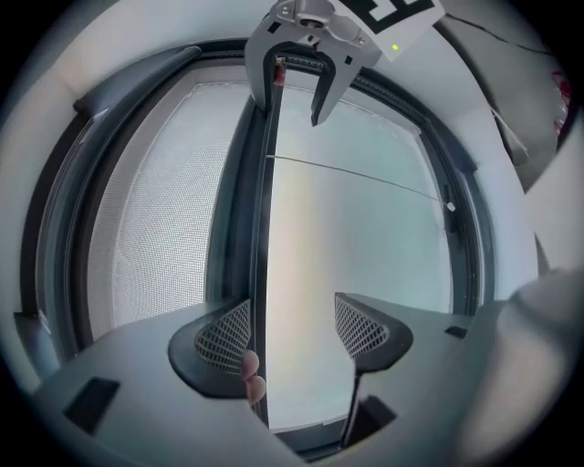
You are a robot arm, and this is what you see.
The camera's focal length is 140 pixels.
Is the spot at pixel (343, 213) farther from the camera than the spot at pixel (340, 317), or is it the other way around? Answer in a sentence. Answer: Between the spot at pixel (343, 213) and the spot at pixel (340, 317), the greater distance from the camera belongs to the spot at pixel (343, 213).
What distance separates the spot at pixel (301, 119) from the dark pull bar located at (263, 228)? Answer in a sentence. Answer: From the spot at pixel (301, 119) to the dark pull bar located at (263, 228) it is 0.276 m.
What's the camera's distance to the dark pull bar located at (263, 228)? Answer in a sentence. Answer: The range from the camera to the dark pull bar located at (263, 228) is 0.120 m.
How far off is the spot at pixel (301, 119) from whoever took this picture? Answer in a sentence. Answer: Measured from the camera, the spot at pixel (301, 119) is 0.249 m away.
Camera distance of the spot at pixel (379, 343)? Answer in a sentence. Answer: By my estimate, the spot at pixel (379, 343) is 0.062 m from the camera.
